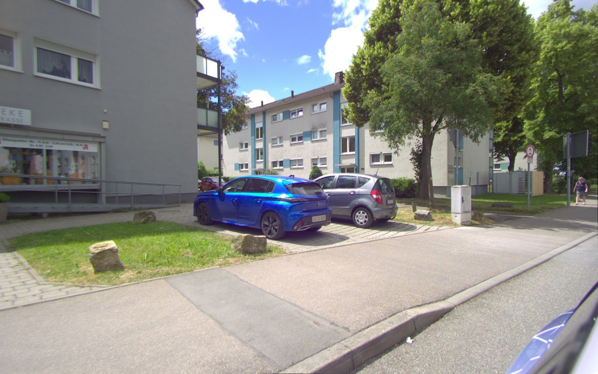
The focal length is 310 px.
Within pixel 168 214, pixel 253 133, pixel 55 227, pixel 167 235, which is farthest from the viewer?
pixel 253 133

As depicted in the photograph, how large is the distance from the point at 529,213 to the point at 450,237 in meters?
9.12

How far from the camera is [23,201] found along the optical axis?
403 inches

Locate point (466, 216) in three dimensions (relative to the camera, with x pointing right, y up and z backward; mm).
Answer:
(5554, -1037, -10006)

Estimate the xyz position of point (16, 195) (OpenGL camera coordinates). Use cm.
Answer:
(-935, -38, -1036)

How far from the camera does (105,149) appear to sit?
1252cm

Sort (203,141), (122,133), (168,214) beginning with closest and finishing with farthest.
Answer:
(168,214) < (122,133) < (203,141)

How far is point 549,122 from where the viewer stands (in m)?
26.1

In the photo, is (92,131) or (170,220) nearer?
(170,220)

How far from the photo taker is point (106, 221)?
28.6 feet

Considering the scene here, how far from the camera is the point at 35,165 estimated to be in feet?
35.7

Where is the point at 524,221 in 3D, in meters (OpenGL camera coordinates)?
(8.14, -1.31, -11.00)

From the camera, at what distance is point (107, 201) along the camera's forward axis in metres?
12.6

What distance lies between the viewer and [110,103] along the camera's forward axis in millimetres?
12675

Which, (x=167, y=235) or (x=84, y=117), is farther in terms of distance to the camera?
(x=84, y=117)

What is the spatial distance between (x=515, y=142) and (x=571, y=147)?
21.4 meters

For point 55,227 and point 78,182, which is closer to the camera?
point 55,227

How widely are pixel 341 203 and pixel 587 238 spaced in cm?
663

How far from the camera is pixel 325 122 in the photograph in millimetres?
30320

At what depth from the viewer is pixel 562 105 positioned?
2689 centimetres

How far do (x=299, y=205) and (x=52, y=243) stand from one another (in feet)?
16.0

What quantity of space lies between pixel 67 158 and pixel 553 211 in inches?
829

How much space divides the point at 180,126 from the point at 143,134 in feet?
6.34
